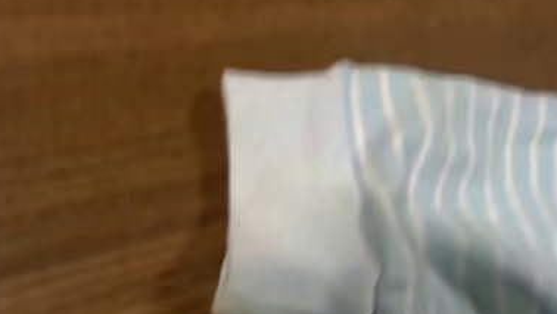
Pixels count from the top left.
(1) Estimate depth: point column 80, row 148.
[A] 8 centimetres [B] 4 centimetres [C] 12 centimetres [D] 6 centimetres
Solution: C
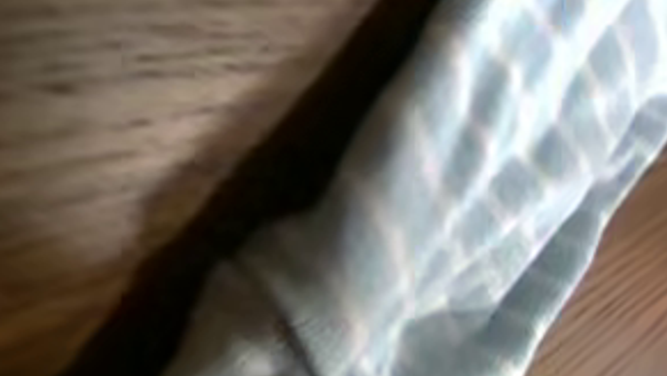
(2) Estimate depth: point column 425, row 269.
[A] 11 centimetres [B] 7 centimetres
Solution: A
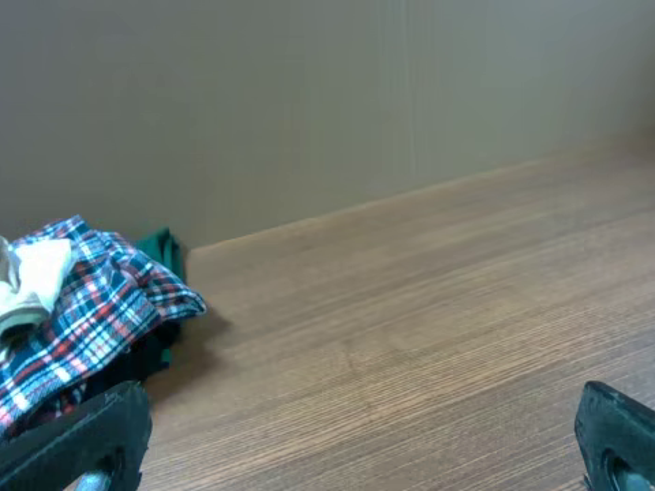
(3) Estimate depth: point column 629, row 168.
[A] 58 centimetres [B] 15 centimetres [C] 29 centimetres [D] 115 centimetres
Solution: A
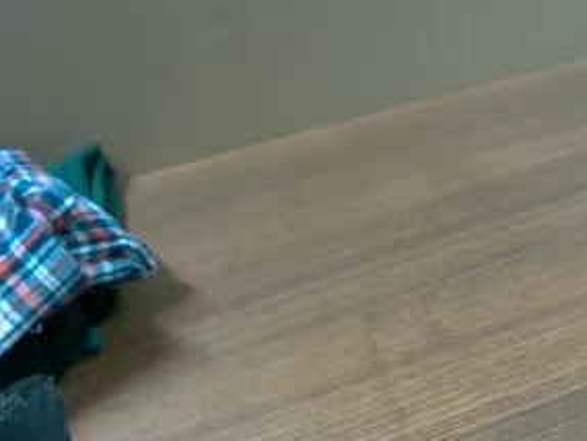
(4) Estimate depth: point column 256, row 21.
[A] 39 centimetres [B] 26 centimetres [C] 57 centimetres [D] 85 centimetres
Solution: C
